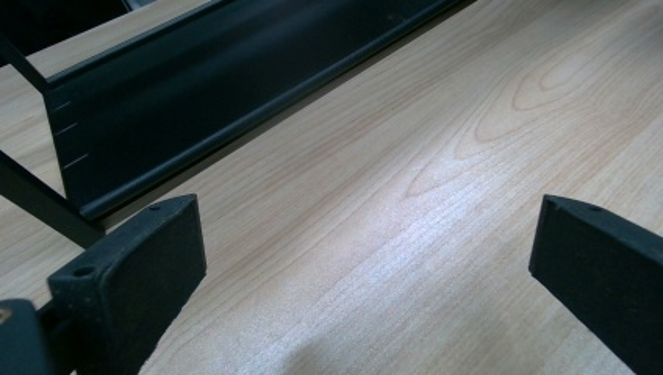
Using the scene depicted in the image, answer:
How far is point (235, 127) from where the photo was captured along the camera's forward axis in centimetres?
22.4

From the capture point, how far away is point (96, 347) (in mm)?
61

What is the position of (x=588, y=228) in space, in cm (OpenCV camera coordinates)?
(5.3, 0.8, 6.9)

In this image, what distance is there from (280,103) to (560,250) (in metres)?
0.196

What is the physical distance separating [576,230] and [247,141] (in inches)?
7.96

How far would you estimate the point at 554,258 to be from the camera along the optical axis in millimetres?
78

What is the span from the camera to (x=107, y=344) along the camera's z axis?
60 mm

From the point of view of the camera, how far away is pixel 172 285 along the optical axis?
0.254ft

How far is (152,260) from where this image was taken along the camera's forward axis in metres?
0.070

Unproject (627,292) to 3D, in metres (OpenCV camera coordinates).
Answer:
(0.055, 0.020, 0.063)

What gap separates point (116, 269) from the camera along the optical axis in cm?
6.0

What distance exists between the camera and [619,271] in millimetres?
64

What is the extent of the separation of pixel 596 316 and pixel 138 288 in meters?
0.092

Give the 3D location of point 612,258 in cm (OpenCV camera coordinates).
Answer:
(5.4, 1.4, 6.5)

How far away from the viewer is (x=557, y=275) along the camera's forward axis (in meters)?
0.077
